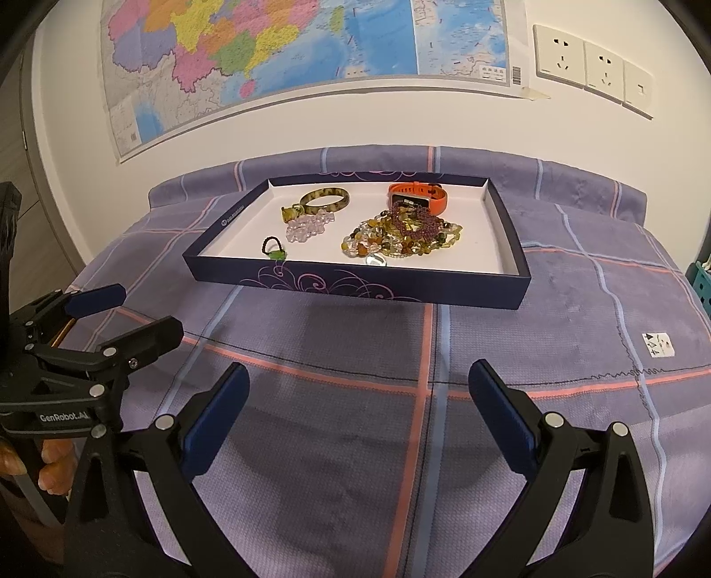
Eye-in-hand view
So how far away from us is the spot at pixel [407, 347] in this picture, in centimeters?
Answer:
16.7
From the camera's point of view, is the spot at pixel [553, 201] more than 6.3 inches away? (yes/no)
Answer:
Yes
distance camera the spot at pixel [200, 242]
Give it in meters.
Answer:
0.249
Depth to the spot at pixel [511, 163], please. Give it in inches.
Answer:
12.8
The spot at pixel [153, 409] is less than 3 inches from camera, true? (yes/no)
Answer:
No
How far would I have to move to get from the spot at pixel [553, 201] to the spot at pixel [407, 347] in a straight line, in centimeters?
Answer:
36.1
